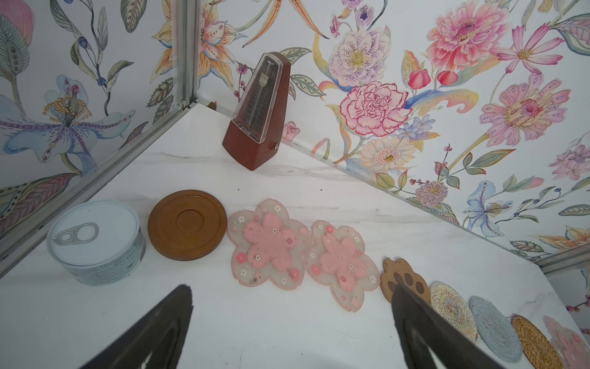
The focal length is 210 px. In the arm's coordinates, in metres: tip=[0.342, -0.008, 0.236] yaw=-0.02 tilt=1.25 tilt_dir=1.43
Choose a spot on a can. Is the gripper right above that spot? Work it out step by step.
Can: pixel (95, 237)
Going straight down, the gripper lands at: (223, 356)
Error right in the image ≈ -0.161 m
Error up in the image ≈ 0.085 m
Image right, in the arm's axes = (cos(yaw), sin(yaw)) = (cos(-0.02), sin(-0.02)) = (1.000, -0.020)
Image up, in the arm's axes = (-sin(yaw), cos(yaw)) = (0.020, 1.000)
Move = error right * image right + error up * image up = -0.161 * (1.000, -0.020) + 0.085 * (0.020, 1.000) = (-0.159, 0.088) m
Goal = tip + move = (0.342, -0.008) + (-0.159, 0.088) = (0.183, 0.080) m
Length of the move = sqrt((-0.159)^2 + 0.088^2) = 0.182 m
Lined up (within 0.02 m)? 0.182 >= 0.02, so no
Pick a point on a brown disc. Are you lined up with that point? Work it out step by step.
Brown disc: pixel (187, 223)
Going straight down, the gripper lands at: (223, 356)
Error right in the image ≈ -0.087 m
Error up in the image ≈ 0.148 m
Image right, in the arm's axes = (cos(yaw), sin(yaw)) = (cos(-0.02), sin(-0.02)) = (1.000, -0.020)
Image up, in the arm's axes = (-sin(yaw), cos(yaw)) = (0.020, 1.000)
Move = error right * image right + error up * image up = -0.087 * (1.000, -0.020) + 0.148 * (0.020, 1.000) = (-0.084, 0.150) m
Goal = tip + move = (0.342, -0.008) + (-0.084, 0.150) = (0.258, 0.142) m
Length of the move = sqrt((-0.084)^2 + 0.150^2) = 0.172 m
Lined up (within 0.02 m)? 0.172 >= 0.02, so no
